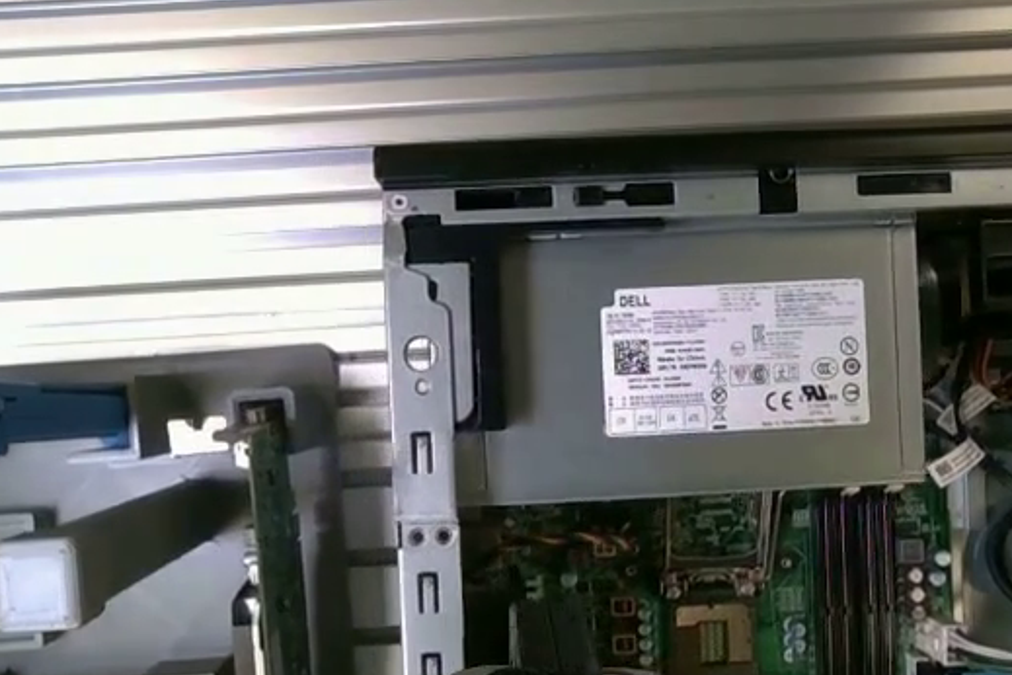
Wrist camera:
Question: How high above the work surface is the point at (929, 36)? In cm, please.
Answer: 0.0 cm

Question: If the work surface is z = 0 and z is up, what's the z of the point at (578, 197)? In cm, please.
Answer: 16.3 cm

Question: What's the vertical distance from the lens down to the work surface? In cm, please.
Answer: 37.6 cm

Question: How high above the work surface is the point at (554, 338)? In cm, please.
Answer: 15.3 cm

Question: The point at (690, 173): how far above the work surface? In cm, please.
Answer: 16.3 cm

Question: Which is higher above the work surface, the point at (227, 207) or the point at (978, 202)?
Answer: The point at (978, 202)

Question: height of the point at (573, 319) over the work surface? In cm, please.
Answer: 15.3 cm

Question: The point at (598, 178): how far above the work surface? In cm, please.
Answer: 16.3 cm

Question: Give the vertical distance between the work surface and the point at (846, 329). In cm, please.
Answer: 15.1 cm

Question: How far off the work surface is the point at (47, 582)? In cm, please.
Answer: 14.4 cm

